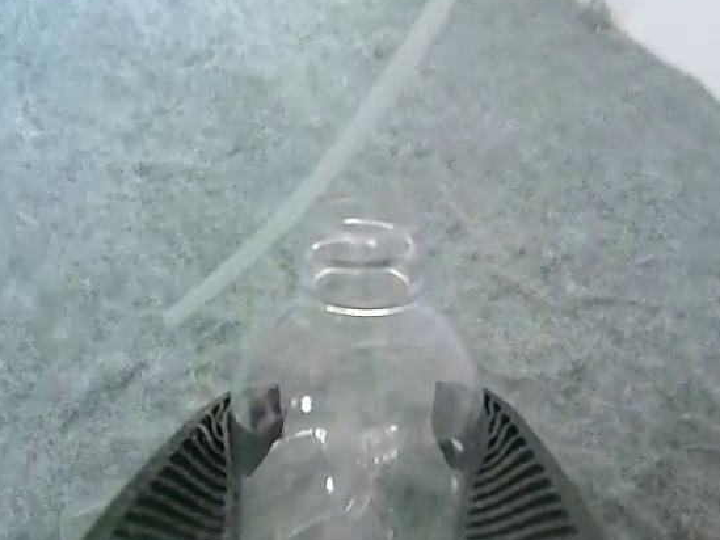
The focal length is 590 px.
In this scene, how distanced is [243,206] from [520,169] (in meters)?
0.153

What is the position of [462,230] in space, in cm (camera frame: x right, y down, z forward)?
(5.2, -2.0, 29.8)

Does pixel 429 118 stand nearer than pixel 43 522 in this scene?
No

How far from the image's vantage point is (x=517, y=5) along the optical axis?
433 millimetres

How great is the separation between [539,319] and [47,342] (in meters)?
0.210

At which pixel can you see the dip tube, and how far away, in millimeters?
[380, 98], 349 millimeters

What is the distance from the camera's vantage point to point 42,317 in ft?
0.815

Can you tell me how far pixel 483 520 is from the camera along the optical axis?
92mm

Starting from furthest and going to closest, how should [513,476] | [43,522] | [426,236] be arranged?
[426,236]
[43,522]
[513,476]

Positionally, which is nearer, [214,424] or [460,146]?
[214,424]

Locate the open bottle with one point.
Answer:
(356, 354)

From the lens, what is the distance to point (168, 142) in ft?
1.023

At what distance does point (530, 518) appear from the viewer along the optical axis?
0.089m

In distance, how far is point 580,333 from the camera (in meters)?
0.269

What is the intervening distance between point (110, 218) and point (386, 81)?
0.582 feet

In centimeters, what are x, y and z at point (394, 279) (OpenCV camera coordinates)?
(1.5, 0.4, 25.2)

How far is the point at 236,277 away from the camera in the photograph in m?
0.268

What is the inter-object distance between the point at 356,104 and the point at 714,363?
230 millimetres

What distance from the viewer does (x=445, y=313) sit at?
25.8 centimetres
